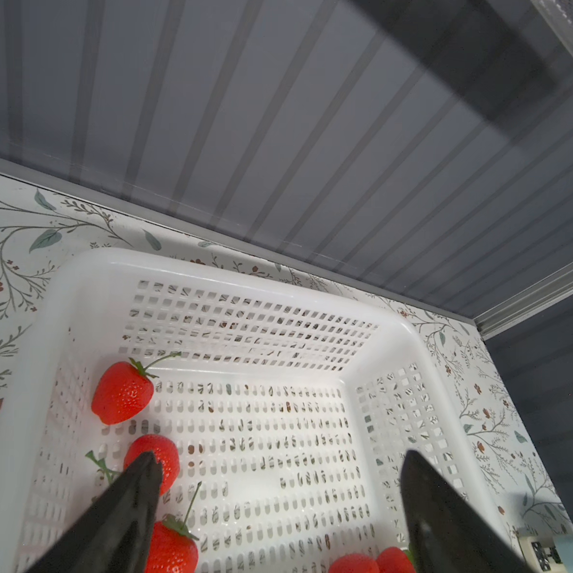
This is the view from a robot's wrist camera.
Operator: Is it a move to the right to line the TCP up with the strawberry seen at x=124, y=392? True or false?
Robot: false
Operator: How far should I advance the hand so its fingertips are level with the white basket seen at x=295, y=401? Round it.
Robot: 20 cm
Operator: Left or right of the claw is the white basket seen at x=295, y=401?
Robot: right
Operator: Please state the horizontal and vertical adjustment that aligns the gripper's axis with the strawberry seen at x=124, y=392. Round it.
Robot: 11 cm to the left, 9 cm down
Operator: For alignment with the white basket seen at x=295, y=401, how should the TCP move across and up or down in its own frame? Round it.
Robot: 2 cm to the right, 18 cm down
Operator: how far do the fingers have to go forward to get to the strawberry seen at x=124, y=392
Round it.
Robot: 12 cm
